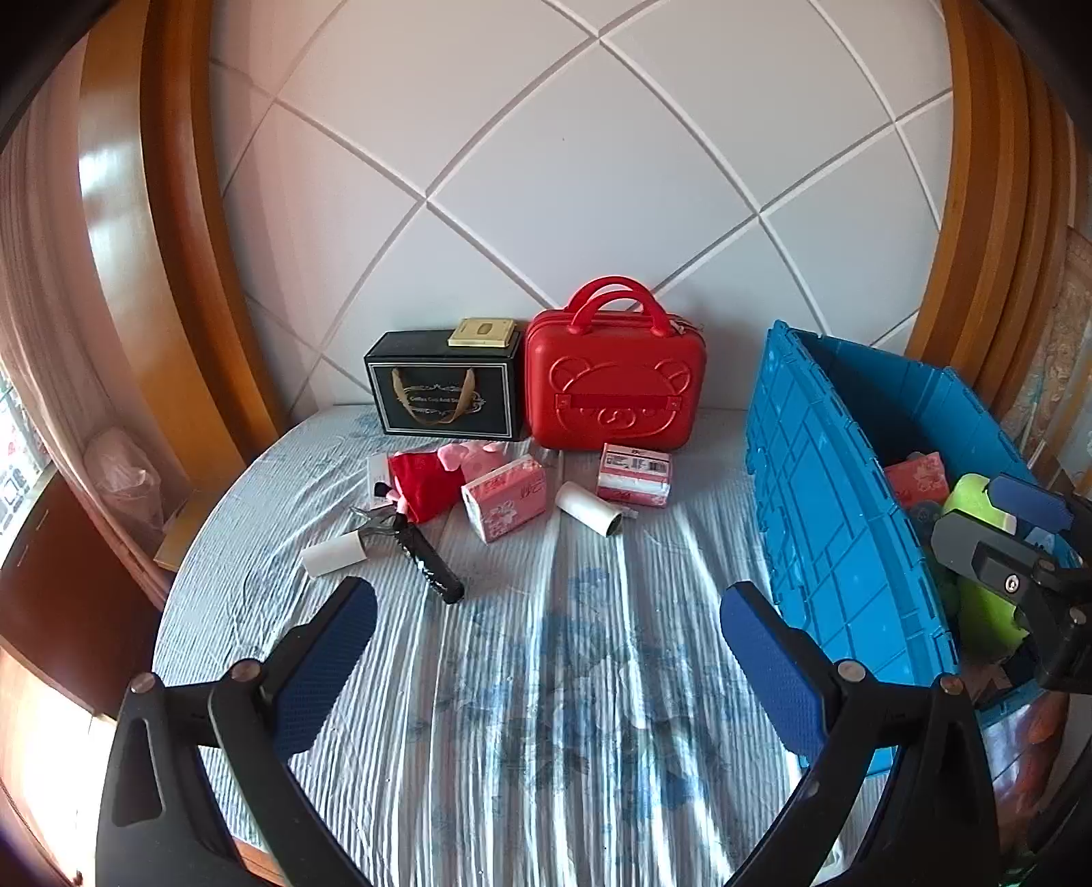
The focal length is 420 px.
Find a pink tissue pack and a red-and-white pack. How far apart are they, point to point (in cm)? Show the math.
Pink tissue pack: at (506, 497), depth ≈ 58.8 cm
Red-and-white pack: at (634, 475), depth ≈ 64.7 cm
Gap in the image plane ≈ 19.6 cm
Depth gap = 64.7 - 58.8 = 5.9 cm
Distance = √(gap in the image plane² + depth gap²) = √(19.6² + 5.9²) = 20.5 cm
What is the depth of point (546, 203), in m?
0.62
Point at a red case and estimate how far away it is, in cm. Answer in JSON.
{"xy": [614, 381], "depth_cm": 64.3}
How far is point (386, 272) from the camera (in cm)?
70.3
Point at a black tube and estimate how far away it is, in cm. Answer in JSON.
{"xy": [434, 563], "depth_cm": 55.1}
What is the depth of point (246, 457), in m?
0.84
